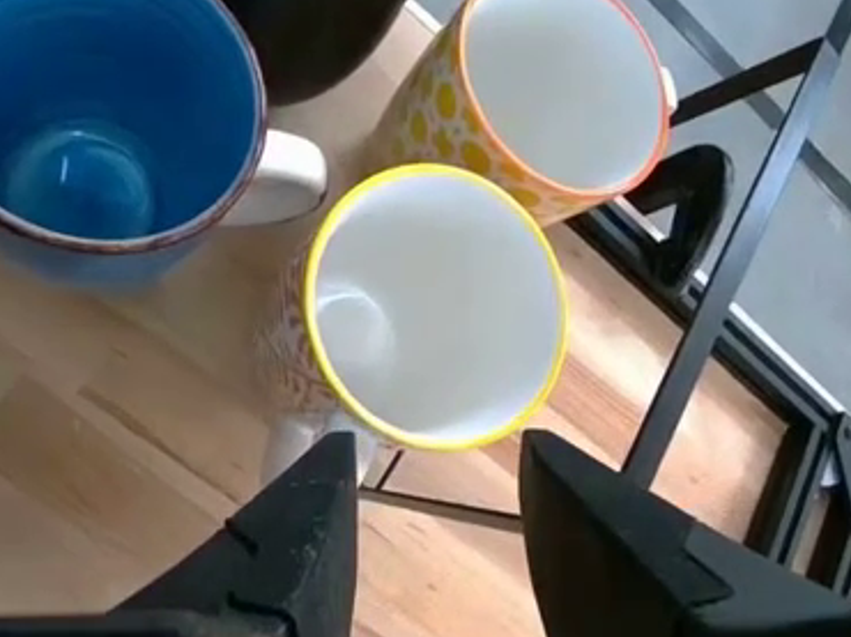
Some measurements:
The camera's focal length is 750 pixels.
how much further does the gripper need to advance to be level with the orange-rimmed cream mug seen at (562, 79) About 19.5 cm.
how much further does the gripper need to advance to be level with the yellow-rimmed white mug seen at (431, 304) About 15.0 cm.
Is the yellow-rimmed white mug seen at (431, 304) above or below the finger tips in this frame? Above.
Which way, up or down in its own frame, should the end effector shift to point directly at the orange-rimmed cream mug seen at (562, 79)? Up.
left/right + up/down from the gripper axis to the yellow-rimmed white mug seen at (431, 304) Right 0.8 cm, down 2.5 cm.
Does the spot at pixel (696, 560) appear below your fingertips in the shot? Yes.
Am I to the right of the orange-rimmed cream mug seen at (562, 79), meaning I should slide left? No.
